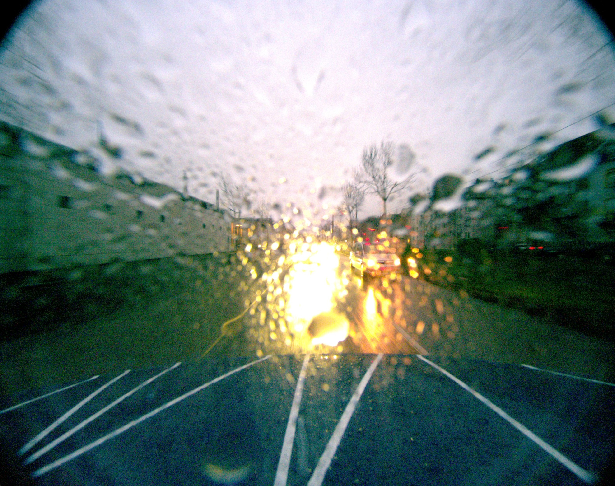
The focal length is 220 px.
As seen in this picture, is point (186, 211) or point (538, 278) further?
point (186, 211)

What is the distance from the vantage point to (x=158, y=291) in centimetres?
721

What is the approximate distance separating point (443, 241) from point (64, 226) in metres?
71.5

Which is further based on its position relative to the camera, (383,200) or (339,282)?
(383,200)

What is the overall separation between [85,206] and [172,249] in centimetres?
786

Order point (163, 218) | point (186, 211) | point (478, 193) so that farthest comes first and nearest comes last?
point (478, 193), point (186, 211), point (163, 218)

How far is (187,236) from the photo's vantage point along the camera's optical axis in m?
21.8

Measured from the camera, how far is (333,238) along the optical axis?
2048 inches

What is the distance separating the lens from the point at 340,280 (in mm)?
9286

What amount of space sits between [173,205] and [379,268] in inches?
739

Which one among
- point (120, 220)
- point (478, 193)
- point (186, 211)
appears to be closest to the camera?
point (120, 220)

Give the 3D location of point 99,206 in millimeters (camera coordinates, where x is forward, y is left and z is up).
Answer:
(12665, 12284, 2284)

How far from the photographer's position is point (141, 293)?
6.89 m

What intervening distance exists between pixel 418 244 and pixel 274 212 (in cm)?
6285

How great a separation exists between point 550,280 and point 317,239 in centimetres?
1148

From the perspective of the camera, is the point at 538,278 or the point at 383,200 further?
the point at 383,200

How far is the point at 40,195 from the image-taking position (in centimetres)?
991

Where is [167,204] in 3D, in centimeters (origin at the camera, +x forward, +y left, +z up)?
(1865, 1223, 349)

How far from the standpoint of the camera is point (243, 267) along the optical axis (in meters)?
14.5

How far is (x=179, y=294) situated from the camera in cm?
688

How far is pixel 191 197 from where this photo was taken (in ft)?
77.2

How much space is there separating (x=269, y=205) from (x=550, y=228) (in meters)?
43.6

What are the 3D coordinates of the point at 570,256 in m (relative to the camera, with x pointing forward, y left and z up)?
(22.62, -27.36, -1.17)
